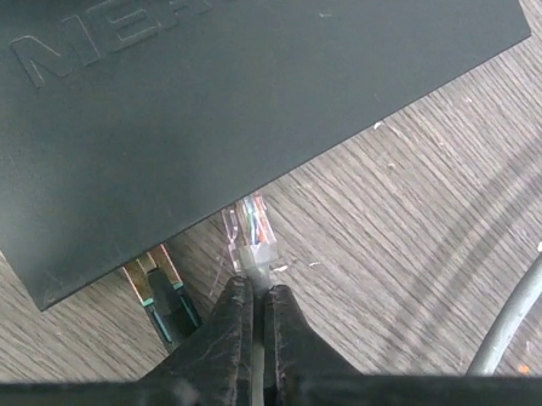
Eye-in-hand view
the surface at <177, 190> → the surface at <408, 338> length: 9.6 centimetres.
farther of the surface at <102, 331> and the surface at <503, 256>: The surface at <503, 256>.
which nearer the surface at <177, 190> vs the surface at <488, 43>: The surface at <177, 190>.
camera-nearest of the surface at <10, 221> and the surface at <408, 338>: The surface at <10, 221>.
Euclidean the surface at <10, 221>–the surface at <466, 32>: 13.1 centimetres.
